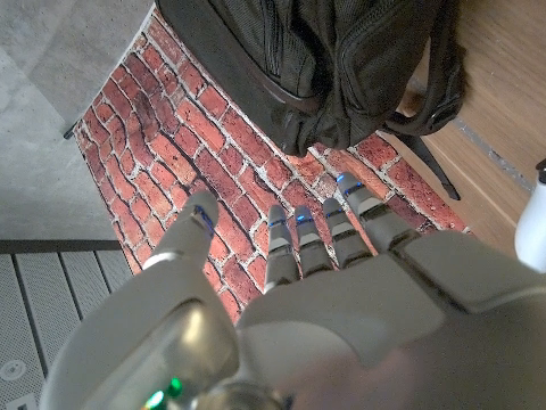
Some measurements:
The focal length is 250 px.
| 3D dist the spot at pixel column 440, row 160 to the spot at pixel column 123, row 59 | 45 in |
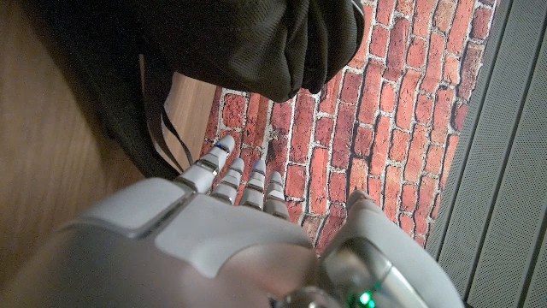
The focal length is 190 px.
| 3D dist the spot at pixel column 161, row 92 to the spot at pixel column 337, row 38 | 6 in |
